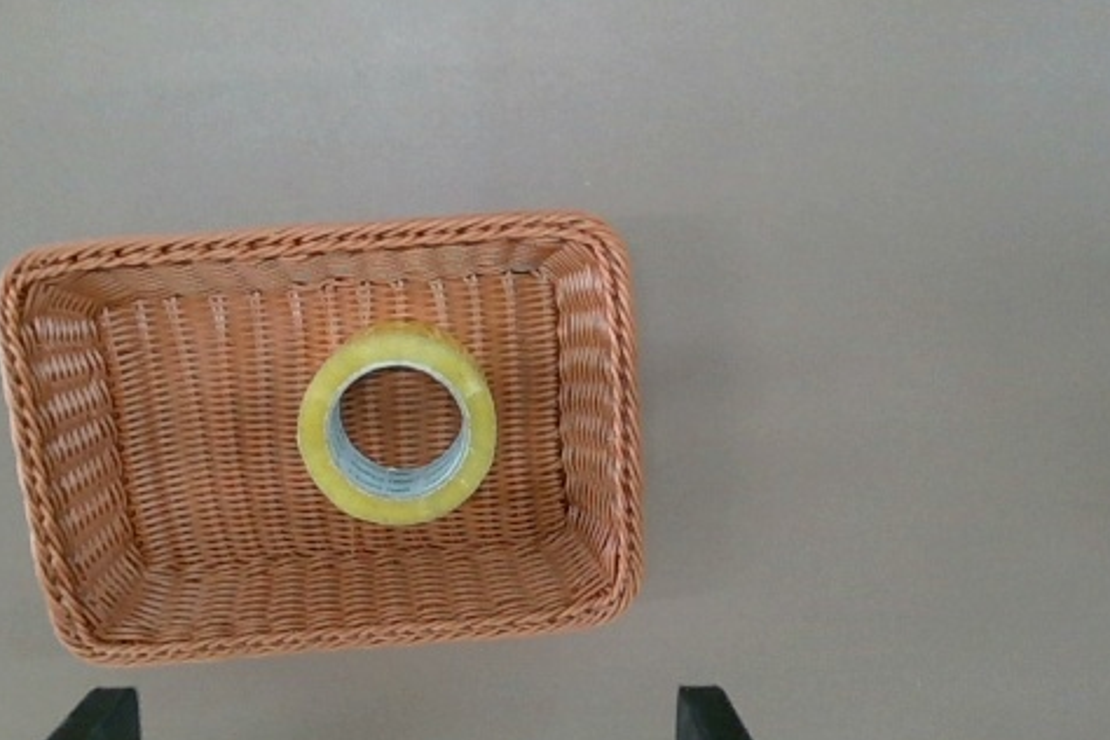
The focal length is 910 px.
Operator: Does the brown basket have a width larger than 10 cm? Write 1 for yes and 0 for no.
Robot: 1
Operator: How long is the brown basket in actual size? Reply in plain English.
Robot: About 34.4 cm, I think.
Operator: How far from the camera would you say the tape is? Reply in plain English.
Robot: The tape sits about 56.6 cm away.
